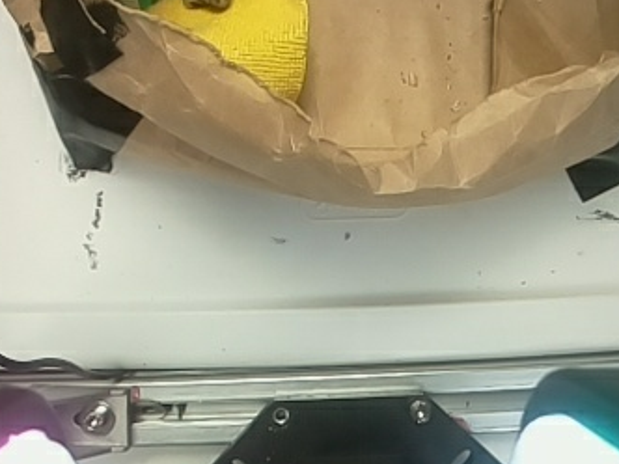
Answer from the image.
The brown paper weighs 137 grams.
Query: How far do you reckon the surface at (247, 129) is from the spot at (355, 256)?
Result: 5.2 in
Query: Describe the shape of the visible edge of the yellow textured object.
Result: Its visible right edge is curved and rounded.
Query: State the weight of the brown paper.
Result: 137 grams
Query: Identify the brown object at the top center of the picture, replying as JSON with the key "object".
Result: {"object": "paper bag"}
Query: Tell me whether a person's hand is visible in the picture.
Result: No, none is visible.
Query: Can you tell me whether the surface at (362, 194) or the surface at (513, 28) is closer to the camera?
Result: the surface at (362, 194)
